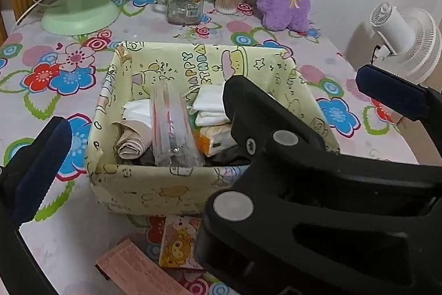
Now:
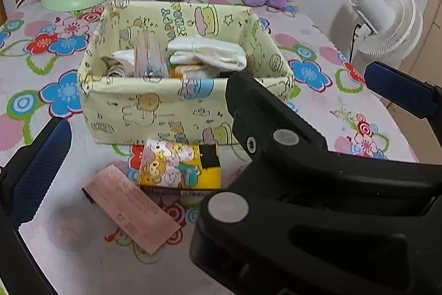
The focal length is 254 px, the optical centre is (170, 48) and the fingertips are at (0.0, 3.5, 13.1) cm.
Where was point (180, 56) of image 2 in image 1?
[207, 118]
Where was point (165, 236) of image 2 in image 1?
out of view
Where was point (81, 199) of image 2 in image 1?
[95, 275]
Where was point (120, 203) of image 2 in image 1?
[139, 284]
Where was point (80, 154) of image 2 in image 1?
[90, 224]
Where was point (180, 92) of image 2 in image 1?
[214, 183]
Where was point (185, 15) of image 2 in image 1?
[210, 59]
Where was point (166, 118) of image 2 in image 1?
[192, 200]
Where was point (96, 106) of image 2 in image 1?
[111, 192]
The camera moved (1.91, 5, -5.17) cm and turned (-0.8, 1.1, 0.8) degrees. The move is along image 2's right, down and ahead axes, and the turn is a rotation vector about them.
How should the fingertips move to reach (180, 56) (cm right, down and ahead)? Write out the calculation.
In image 1: (207, 118)
Lens distortion: small
With the camera's turn undone = (207, 118) rotated by (0.8, -1.1, -0.8) degrees = (203, 114)
Shift in y = 114 − 56 = 58 px
Pixels from centre = 114 − 48 = 66 px
Depth = (focal length × move down − pixels from centre × move ahead) ÷ shift = (254 × 5 − 66 × (-5.17)) ÷ 58 = (1270 − (-341.22)) ÷ 58 = 1611.22 ÷ 58 = 27.8 cm
Right of the camera = (x − centre x) × depth ÷ focal length = (180 − 170) × 27.8 ÷ 254 = 1.1 cm
Down from the camera = (y − centre y) × depth ÷ focal length = (56 − 48) × 27.8 ÷ 254 = 0.9 cm
Offset = (right, down, depth) − fingertips = (1.1, 0.9, 27.8) − (0.0, 3.5, 13.1) = (1.1, -2.6, 14.7) cm
Between the fingers? no
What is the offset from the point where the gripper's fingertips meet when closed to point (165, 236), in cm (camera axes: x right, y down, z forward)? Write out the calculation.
In image 1: out of view, so can't triangulate
Depth by eye ≈ 17.0 cm
Right of the camera ≈ -0.4 cm
Down from the camera ≈ 15.8 cm
Offset = (right, down, depth) − fingertips = (-0.4, 15.8, 17.0) − (0.0, 3.5, 13.1) = (-0.4, 12.3, 3.9) cm
Between the fingers? no
